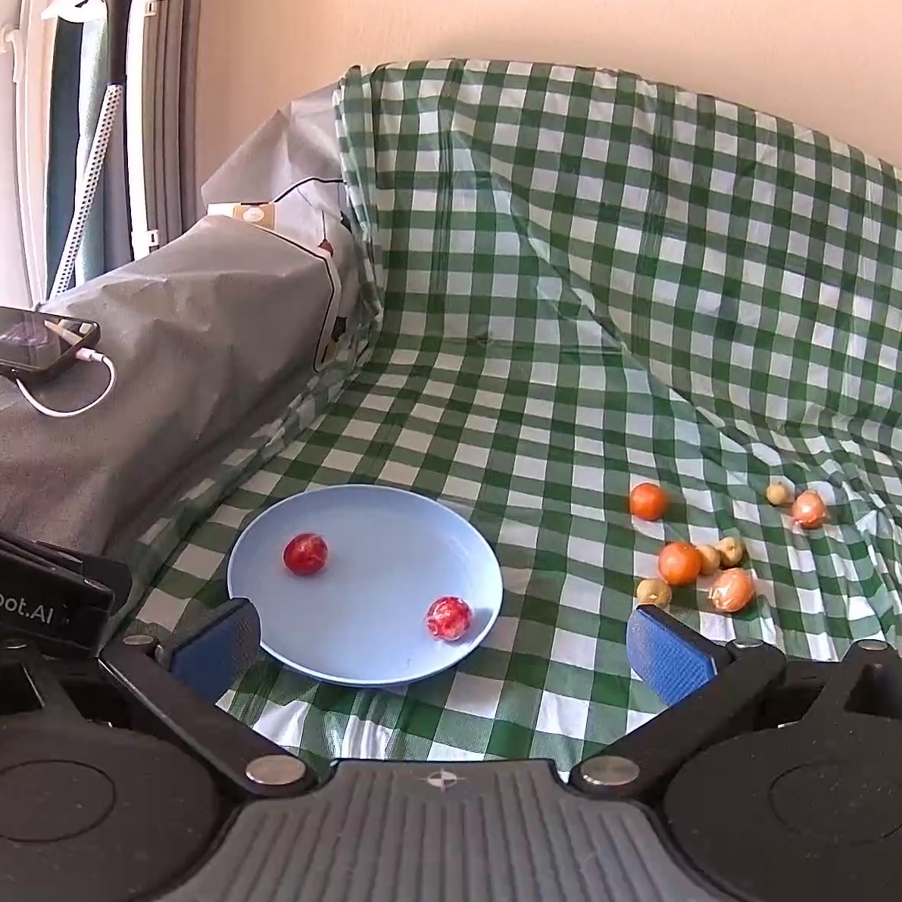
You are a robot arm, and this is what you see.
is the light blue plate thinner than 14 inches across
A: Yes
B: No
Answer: A
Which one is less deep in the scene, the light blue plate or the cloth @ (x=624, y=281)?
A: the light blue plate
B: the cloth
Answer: A
